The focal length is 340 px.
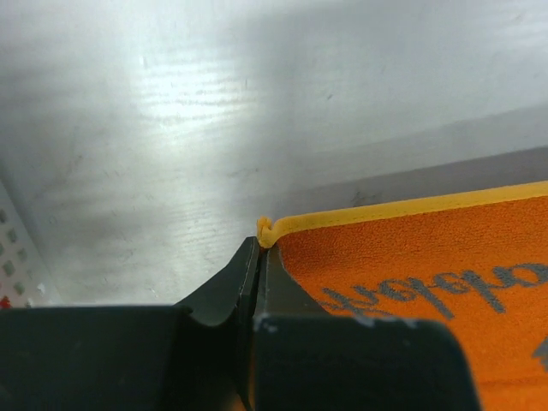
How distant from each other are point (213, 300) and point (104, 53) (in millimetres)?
132

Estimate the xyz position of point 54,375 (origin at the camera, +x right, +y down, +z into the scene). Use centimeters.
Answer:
(-1.9, 1.5, 3.0)

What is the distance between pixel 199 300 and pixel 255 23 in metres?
0.123

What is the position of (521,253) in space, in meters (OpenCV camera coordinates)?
(0.132, 0.023, 0.175)

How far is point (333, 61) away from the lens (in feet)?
0.500

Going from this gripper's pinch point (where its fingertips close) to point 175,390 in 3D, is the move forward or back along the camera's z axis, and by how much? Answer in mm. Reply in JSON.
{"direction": "back", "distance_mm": 112}

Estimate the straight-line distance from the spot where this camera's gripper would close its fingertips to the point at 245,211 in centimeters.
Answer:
3.5

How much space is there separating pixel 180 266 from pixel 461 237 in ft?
0.497

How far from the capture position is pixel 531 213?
0.163 metres

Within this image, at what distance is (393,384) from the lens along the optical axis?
2.9 centimetres

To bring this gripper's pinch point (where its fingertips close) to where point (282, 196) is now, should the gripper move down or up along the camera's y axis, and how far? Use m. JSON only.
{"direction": "up", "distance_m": 0.024}

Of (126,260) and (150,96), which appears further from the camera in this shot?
(126,260)

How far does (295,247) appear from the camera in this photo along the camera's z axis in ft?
0.546

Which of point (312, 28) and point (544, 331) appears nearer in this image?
point (312, 28)

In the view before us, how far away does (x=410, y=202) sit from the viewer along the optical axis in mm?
155

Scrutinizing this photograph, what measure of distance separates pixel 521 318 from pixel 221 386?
208 mm

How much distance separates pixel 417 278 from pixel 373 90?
0.334 feet

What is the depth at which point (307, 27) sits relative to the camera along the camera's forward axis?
14.8 centimetres

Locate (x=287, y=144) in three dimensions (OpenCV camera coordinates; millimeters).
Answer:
(7, -32, 166)

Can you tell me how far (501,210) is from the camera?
0.162 meters

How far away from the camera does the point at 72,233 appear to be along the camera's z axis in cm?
18.3

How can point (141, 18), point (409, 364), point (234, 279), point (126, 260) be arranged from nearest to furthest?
point (409, 364) < point (234, 279) < point (141, 18) < point (126, 260)

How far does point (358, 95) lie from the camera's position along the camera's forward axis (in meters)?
0.158

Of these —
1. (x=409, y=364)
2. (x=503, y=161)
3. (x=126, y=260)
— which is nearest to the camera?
(x=409, y=364)

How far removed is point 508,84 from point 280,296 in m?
0.153

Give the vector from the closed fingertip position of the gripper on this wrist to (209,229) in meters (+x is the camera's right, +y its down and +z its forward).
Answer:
(-0.029, -0.006, 0.033)

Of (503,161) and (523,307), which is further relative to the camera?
(523,307)
